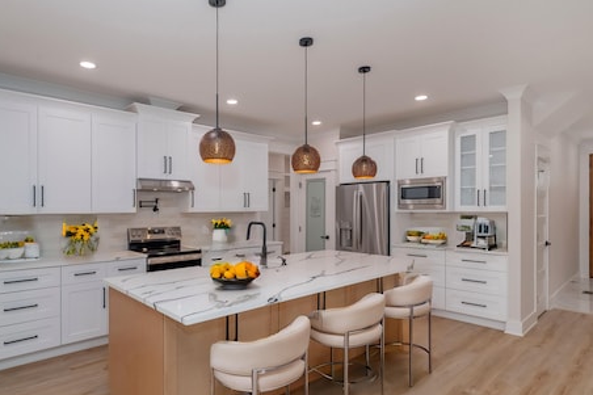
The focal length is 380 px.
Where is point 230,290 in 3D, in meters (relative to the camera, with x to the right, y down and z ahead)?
(-0.41, 0.58, 2.31)

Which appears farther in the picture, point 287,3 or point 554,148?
point 554,148

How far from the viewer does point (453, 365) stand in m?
3.40

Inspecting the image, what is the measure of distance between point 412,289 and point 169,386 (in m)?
1.93

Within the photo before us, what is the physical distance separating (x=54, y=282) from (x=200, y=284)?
187 cm

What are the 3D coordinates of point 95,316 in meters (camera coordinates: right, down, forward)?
(-2.00, 1.19, 3.67)

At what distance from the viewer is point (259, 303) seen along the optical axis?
2.07m

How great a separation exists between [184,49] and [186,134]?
1709 mm

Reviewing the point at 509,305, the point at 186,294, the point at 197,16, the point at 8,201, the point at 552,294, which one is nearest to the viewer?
the point at 186,294

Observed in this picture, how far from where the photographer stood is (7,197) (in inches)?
136

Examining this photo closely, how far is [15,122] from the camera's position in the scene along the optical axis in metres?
3.52

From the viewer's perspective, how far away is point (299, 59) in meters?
3.40

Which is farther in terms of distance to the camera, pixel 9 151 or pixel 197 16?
pixel 9 151

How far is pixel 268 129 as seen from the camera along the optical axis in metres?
6.32

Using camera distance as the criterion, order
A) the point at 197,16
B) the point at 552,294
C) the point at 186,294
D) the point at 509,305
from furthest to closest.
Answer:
the point at 552,294, the point at 509,305, the point at 197,16, the point at 186,294

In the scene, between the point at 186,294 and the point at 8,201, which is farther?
the point at 8,201

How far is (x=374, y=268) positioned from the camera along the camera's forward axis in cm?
318

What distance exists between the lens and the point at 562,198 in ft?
20.7

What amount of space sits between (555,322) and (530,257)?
941 mm

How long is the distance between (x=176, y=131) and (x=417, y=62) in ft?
9.28

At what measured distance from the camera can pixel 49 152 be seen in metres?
3.72

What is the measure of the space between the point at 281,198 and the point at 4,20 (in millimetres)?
5217

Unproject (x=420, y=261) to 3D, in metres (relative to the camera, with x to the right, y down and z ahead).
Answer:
(1.67, 0.88, 5.13)
